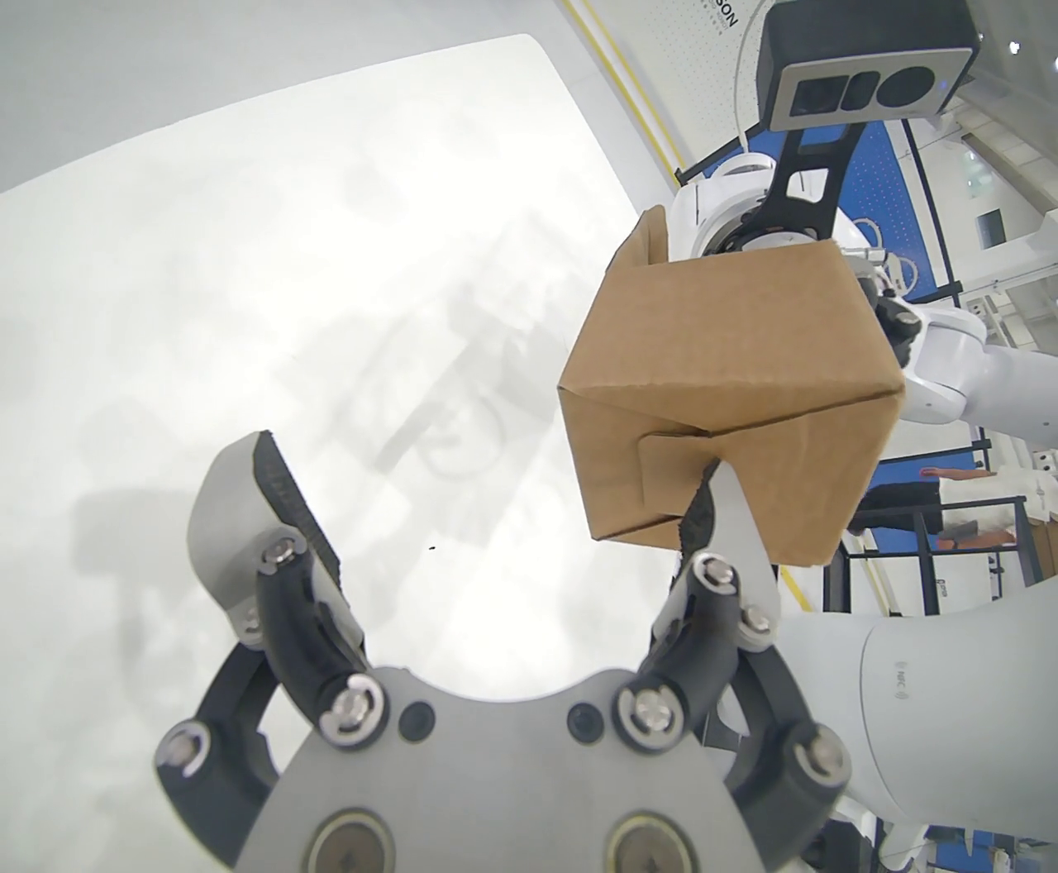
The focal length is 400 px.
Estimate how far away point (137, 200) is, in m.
0.189
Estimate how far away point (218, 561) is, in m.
0.073
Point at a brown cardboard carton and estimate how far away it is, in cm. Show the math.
Location: (762, 362)
Edges: (568, 360), (892, 427)
Size in pixels = √((892 − 568)² + (427 − 360)²) = 331 px
Physical size ≈ 8.2 cm
Distance = focal length × physical size ÷ size in pixels = 400 × 8.2 ÷ 331 = 9.9 cm
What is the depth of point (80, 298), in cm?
16.8
